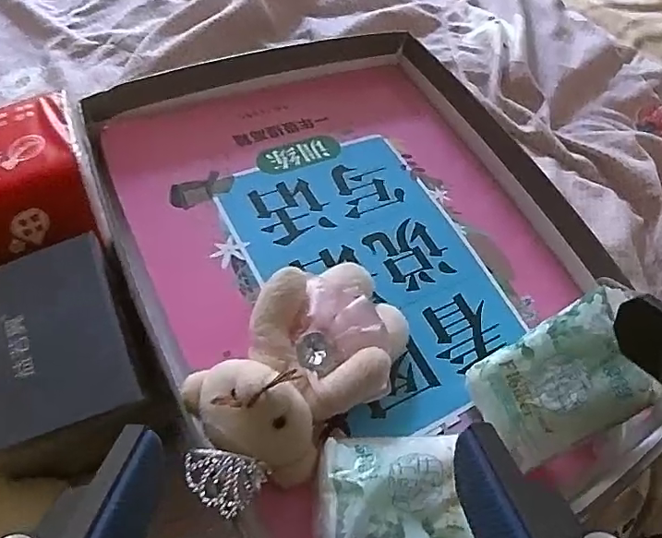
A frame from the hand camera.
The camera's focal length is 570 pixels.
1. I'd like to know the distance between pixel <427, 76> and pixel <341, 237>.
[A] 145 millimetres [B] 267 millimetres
A
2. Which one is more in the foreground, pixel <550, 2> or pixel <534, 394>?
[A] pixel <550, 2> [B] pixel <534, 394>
B
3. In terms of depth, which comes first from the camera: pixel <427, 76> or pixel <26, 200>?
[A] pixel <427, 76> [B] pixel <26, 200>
B
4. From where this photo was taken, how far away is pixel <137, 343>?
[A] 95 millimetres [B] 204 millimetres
B
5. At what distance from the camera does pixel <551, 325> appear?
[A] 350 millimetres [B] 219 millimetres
B
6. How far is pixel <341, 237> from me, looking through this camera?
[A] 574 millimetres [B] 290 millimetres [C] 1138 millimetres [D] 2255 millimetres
B
